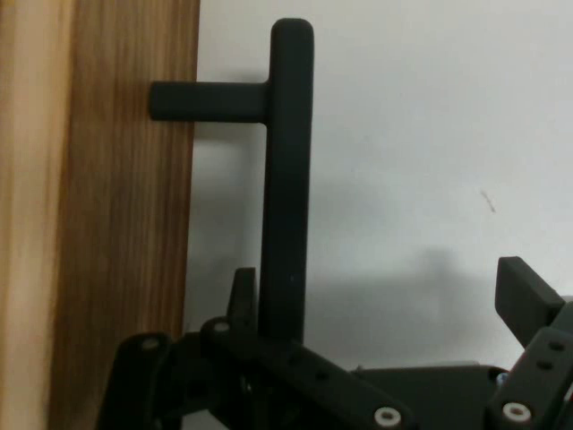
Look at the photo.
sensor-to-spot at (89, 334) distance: 0.154m
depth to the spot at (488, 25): 0.232m
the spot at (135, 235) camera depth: 0.184m
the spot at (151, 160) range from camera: 0.196m
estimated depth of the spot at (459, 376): 0.114m
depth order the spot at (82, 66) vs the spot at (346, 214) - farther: The spot at (346, 214)
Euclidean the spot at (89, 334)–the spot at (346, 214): 0.117m
